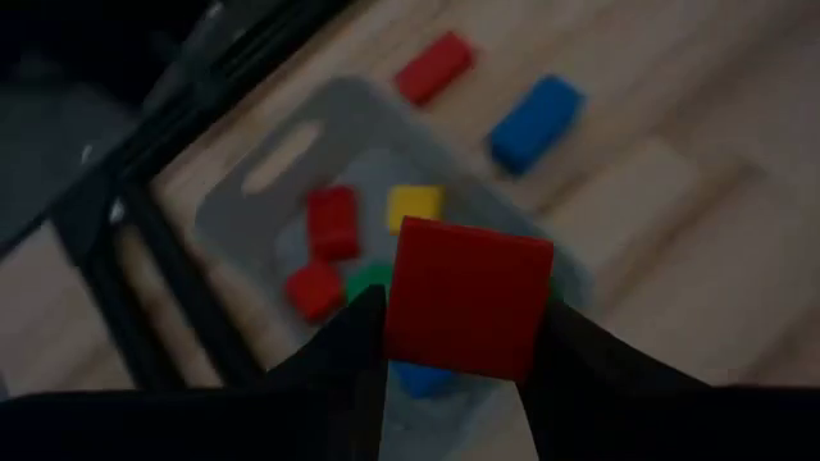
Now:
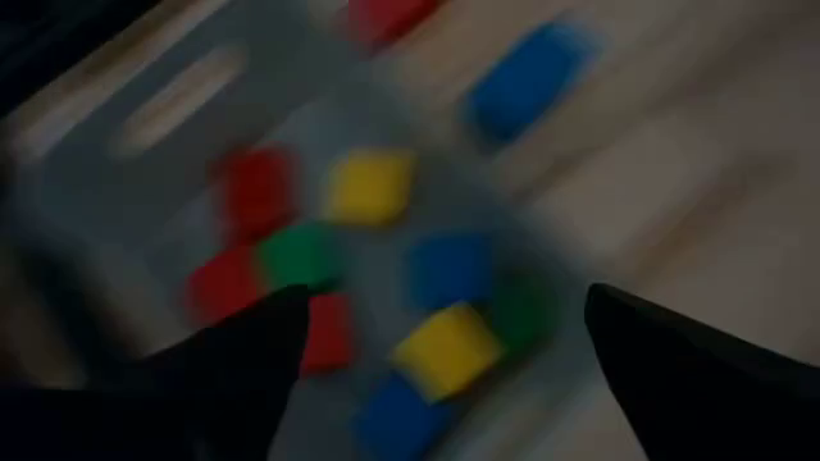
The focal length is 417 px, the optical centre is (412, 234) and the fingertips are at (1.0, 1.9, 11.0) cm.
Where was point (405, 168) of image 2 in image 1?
[439, 193]
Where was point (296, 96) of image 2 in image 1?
[358, 147]
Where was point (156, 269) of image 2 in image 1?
[263, 278]
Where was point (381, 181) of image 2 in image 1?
[422, 202]
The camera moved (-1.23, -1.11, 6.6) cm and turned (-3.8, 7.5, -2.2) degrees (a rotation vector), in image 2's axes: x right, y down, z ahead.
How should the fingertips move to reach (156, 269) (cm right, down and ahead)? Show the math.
Match in image 1: (263, 278)
Lens distortion: small
Corrected for the turn = (263, 278) rotated by (3.8, -7.5, 2.2) degrees = (198, 245)
Disparity in x = 198 - 156 = 42 px
Pixels from centre = 198 - 412 = -214 px
Depth = (focal length · move right - pixels from centre · move ahead) / disparity = (417 · (-1.23) - (-214) · 6.6) / 42 = (-512.91 - (-1412.4)) / 42 = 899.49 / 42 = 21.4 cm
Right of the camera ≈ -13.3 cm
Down from the camera ≈ 1.8 cm
From the fingertips = (right, down, depth) - fingertips = (-13.3, 1.8, 21.4) - (1.0, 1.9, 11.0) = (-14.3, -0.1, 10.4) cm
Between the fingers? no
